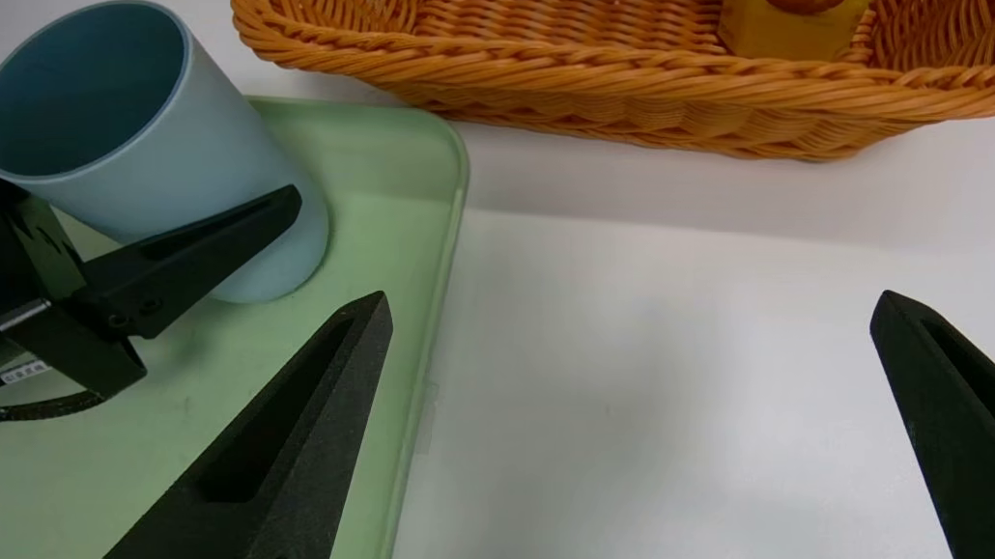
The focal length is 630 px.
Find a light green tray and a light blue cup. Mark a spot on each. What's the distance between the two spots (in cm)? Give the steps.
Light green tray: pixel (61, 478), depth ~ 27.1 cm
Light blue cup: pixel (117, 125), depth ~ 23.4 cm
Gap across the image ~ 15.0 cm
Depth gap = 27.1 - 23.4 = 3.7 cm
Straight-line distance = sqrt(gap across the image**2 + depth gap**2) = sqrt(15.0**2 + 3.7**2) = 15.4 cm
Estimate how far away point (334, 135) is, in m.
0.314
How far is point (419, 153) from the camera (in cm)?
30.8
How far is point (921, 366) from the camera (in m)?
0.097
